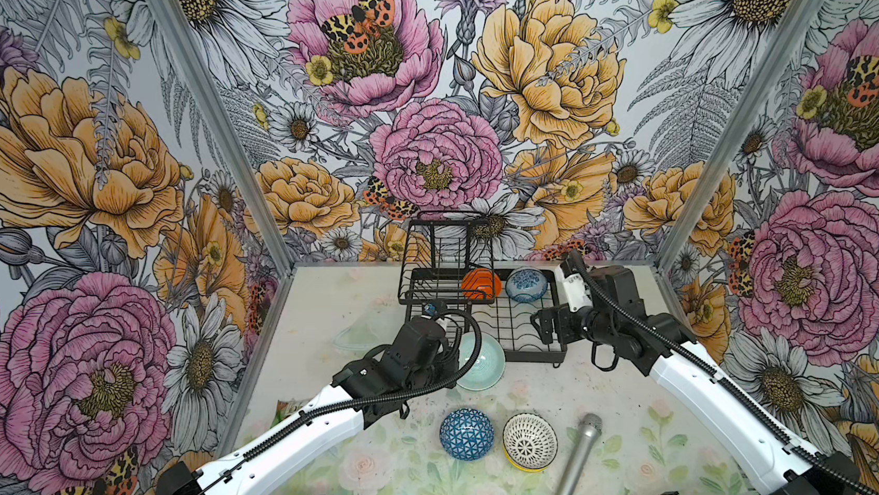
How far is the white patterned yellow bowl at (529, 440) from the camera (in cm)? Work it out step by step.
Edge pixels: (509, 420), (549, 461)
Physical size ≈ 11.3 cm
Apparent size = √((549 - 509)² + (461 - 420)²) = 57 px
Focal length ≈ 400 px
Depth = focal length × physical size / apparent size = 400 × 11.3 / 57 = 79.3 cm
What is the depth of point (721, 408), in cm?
46.3
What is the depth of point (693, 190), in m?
1.080
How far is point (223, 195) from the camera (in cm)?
95.2
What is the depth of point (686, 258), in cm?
116.4
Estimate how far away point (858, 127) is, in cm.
66.9
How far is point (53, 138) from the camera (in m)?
0.551
